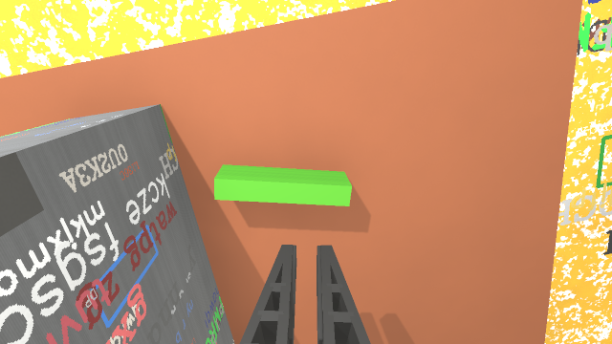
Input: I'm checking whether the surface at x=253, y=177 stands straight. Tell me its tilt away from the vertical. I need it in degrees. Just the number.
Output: 2
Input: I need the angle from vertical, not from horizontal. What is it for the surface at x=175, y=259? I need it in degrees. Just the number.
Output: 0
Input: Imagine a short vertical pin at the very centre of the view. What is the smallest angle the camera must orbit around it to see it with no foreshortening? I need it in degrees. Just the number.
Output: 70
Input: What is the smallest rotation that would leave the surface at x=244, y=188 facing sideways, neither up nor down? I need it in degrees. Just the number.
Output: 90
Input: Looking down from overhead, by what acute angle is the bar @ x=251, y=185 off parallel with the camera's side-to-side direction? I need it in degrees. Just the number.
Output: 5
